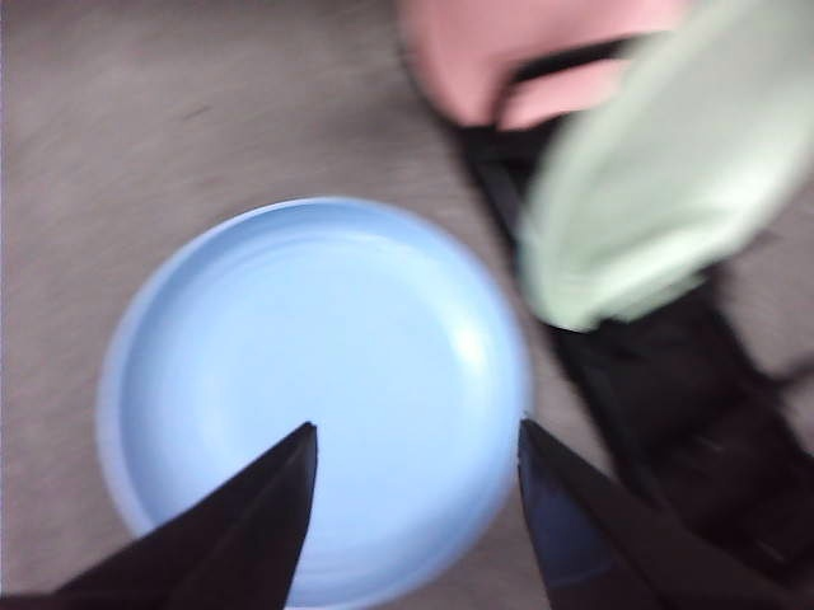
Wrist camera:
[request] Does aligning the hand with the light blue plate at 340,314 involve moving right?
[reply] No.
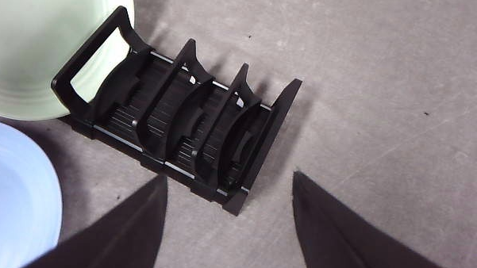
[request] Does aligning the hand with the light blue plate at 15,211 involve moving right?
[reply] No.
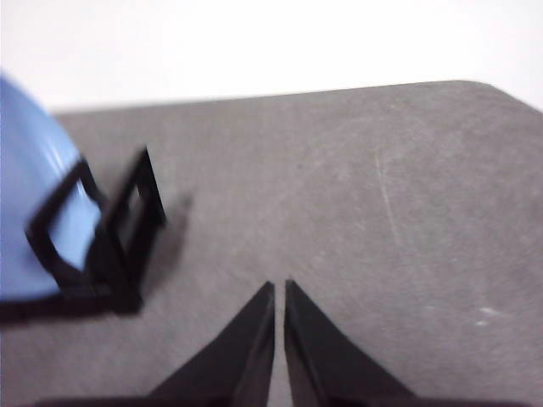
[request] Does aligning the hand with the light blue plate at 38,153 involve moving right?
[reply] No.
